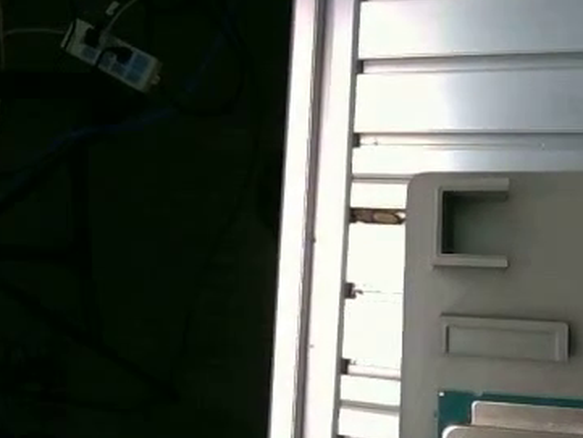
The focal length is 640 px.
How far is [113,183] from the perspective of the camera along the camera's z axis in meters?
1.27

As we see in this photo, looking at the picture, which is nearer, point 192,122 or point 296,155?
point 296,155

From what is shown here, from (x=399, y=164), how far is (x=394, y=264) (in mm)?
49

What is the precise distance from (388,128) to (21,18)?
1.28m

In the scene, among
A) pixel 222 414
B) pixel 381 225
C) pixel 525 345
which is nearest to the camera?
pixel 525 345

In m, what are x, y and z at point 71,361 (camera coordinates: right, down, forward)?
(-0.439, 0.284, 1.255)

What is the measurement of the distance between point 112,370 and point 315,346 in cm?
101.0

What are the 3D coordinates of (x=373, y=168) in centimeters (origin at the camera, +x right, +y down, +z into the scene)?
(4.0, -2.4, 31.8)

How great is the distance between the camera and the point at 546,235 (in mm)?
290

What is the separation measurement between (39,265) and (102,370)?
0.26 metres

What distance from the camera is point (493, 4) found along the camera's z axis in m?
0.31

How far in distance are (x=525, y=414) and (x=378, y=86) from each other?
0.662ft

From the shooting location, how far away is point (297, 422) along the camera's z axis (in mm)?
309

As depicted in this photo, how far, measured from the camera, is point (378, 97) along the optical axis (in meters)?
0.32

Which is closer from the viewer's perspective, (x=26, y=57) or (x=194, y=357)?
(x=194, y=357)

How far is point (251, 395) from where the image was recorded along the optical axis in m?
1.14

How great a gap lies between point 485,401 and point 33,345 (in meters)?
1.29

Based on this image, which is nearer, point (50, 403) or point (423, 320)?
point (423, 320)

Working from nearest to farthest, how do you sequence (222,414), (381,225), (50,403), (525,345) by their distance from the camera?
1. (525,345)
2. (381,225)
3. (222,414)
4. (50,403)

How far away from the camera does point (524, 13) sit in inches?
12.13

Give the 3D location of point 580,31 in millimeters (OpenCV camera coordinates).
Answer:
(133, -86, 301)

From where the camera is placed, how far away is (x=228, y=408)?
1147 millimetres

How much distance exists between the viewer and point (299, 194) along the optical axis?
0.32 metres
